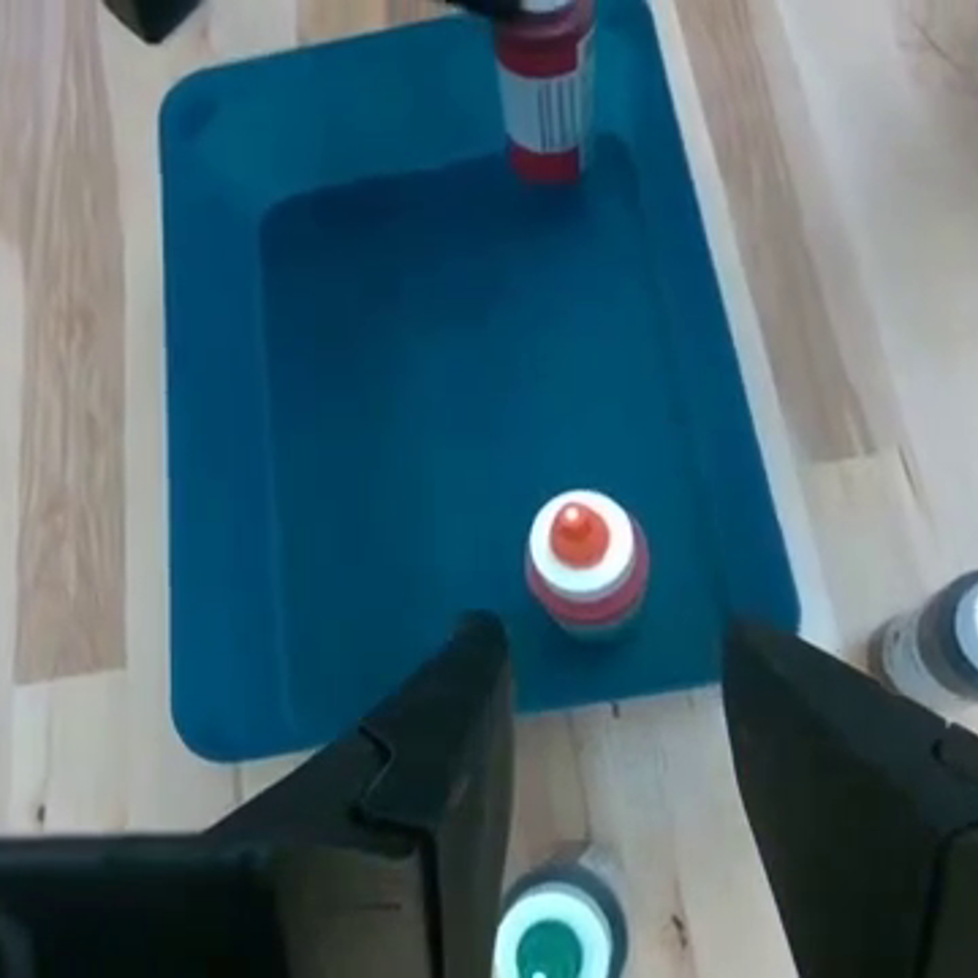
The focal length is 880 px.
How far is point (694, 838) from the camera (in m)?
0.294
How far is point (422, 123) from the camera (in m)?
0.362
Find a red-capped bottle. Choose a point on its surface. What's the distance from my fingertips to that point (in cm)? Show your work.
Where the fingertips would meet: at (621, 644), depth ≈ 10.9 cm
Red-capped bottle: at (541, 39), depth ≈ 27.2 cm
Ahead = object depth - fingertip depth = 27.2 - 10.9 = 16.3 cm
Right of the fingertips ≈ -0.9 cm
Down from the fingertips ≈ -16.0 cm
Straight-line distance = sqrt(ahead^2 + right^2 + down^2) = sqrt(16.3^2 + (-0.9)^2 + (-16.0)^2) = 22.9 cm
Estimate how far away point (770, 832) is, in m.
0.089
